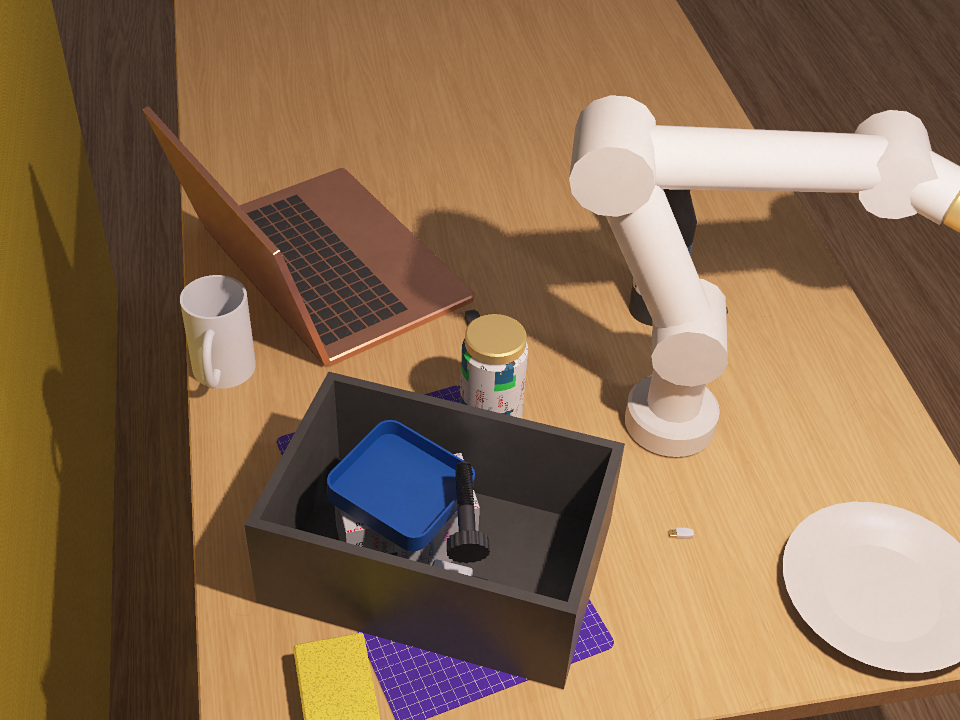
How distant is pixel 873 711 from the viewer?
6.515ft

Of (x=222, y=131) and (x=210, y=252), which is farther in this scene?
(x=222, y=131)

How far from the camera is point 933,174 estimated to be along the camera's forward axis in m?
1.19

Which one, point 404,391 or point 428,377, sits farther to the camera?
point 428,377

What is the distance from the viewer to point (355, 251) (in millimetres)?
1518

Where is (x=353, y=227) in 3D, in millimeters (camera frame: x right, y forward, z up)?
(-160, 1551, 167)

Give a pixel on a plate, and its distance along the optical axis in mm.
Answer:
(878, 585), 1200 mm

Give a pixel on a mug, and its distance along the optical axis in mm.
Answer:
[219,336], 1306 mm

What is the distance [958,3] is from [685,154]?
9.821 feet

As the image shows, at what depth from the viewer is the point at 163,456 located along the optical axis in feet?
7.58

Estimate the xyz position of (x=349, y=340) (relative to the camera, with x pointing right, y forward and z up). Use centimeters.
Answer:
(-14.9, 140.5, 2.2)

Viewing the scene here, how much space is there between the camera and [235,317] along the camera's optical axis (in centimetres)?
130.0

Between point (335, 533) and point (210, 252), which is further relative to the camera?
point (210, 252)

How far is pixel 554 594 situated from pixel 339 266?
52.4cm

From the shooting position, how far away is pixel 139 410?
7.843 ft

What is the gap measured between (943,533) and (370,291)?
689mm

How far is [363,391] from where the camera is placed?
1206 millimetres

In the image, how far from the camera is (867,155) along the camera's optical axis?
1187mm

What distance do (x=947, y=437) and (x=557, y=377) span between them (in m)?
1.33
